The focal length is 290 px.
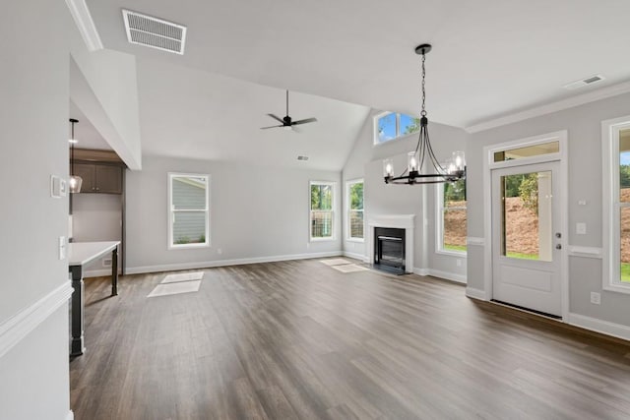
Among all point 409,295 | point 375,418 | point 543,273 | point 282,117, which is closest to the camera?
point 375,418

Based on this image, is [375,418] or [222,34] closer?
[375,418]

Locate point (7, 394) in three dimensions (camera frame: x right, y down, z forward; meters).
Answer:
(-1.19, 0.72, 1.14)

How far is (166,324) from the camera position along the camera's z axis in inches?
141

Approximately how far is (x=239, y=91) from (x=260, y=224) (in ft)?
11.3

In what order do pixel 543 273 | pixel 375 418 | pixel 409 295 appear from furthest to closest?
pixel 409 295 > pixel 543 273 > pixel 375 418

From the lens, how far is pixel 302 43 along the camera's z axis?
2398mm

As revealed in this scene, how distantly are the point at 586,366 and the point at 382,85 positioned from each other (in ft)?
10.6

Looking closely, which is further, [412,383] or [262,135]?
[262,135]

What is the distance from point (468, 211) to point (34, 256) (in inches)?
199

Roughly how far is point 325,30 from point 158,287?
506cm

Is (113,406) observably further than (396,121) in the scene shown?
No

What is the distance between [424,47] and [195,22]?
70.7 inches

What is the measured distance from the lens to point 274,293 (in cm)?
491

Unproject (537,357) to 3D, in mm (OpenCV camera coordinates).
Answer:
(2052, 1359, 2705)

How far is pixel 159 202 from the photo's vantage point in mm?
6820

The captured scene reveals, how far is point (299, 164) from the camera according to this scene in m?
8.39

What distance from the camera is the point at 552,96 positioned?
3.47 metres

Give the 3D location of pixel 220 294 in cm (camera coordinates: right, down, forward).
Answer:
(-157, 140, 486)

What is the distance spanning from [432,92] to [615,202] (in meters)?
2.31

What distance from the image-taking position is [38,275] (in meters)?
1.43

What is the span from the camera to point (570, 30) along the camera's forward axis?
7.25 ft

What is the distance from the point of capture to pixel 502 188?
4.30 m
